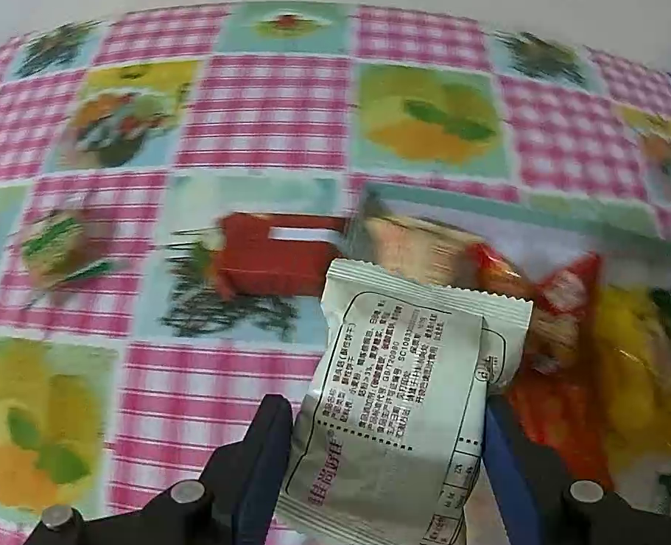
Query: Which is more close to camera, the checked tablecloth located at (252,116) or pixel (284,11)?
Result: the checked tablecloth located at (252,116)
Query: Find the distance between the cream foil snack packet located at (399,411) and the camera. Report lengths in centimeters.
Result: 11.1 cm
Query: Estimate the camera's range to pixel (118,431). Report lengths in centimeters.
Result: 21.7 cm
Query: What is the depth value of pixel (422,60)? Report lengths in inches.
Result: 13.9 in
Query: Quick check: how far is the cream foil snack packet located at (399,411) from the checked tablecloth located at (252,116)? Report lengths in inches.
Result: 10.6 in
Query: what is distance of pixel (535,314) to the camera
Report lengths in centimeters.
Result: 19.2 cm
